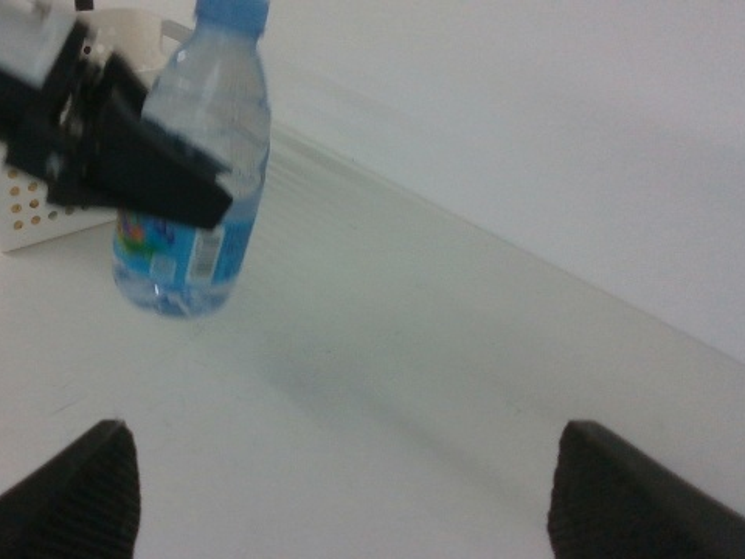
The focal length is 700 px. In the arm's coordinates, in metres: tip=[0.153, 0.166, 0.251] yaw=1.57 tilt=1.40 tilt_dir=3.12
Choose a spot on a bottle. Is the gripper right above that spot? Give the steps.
Bottle: pixel (208, 112)
Going straight down, the gripper lands: below the image
Error right in the image ≈ -0.053 m
Error up in the image ≈ 0.215 m
Image right, in the arm's axes = (cos(yaw), sin(yaw)) = (cos(1.57), sin(1.57)) = (0.001, 1.000)
Image up, in the arm's axes = (-sin(yaw), cos(yaw)) = (-1.000, 0.001)
Move = error right * image right + error up * image up = -0.053 * (0.001, 1.000) + 0.215 * (-1.000, 0.001) = (-0.215, -0.053) m
New position = tip + move = (0.153, 0.166) + (-0.215, -0.053) = (-0.062, 0.113) m
Distance to move = sqrt((-0.215)^2 + (-0.053)^2) = 0.221 m
Lined up (within 0.02 m)? 0.221 >= 0.02, so no
